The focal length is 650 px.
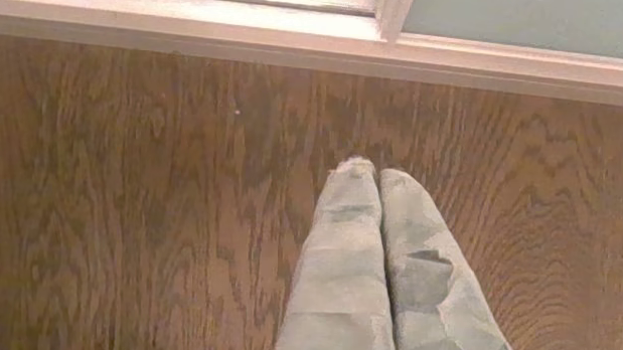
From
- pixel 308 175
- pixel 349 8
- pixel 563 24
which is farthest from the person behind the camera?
pixel 308 175

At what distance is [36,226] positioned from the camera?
1.883 feet

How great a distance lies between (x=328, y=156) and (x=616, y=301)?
29.5cm

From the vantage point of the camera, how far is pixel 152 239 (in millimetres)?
575

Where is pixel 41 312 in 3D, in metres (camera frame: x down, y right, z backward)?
(0.122, -0.240, -0.565)

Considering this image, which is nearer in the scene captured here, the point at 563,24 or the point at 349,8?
the point at 563,24

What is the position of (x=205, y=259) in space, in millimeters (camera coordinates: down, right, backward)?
(76, -95, -574)

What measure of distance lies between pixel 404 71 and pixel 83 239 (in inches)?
12.69

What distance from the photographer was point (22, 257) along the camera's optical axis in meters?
0.570

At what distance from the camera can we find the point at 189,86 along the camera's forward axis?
591 mm

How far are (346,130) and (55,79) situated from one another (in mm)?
266

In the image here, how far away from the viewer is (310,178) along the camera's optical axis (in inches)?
22.95

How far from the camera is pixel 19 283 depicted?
56.8 cm

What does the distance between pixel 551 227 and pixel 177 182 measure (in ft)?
1.118

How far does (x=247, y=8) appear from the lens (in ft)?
1.757

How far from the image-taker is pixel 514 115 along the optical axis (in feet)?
1.955

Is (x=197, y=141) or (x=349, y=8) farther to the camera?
(x=197, y=141)

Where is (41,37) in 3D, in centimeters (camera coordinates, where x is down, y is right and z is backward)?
(-12.3, -24.3, -59.1)

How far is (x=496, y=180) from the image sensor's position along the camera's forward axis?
1.934 feet

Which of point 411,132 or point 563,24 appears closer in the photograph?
point 563,24

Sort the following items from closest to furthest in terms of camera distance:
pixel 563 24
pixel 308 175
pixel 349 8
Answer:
pixel 563 24
pixel 349 8
pixel 308 175

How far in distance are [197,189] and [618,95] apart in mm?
382

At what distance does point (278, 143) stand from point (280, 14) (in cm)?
11.4
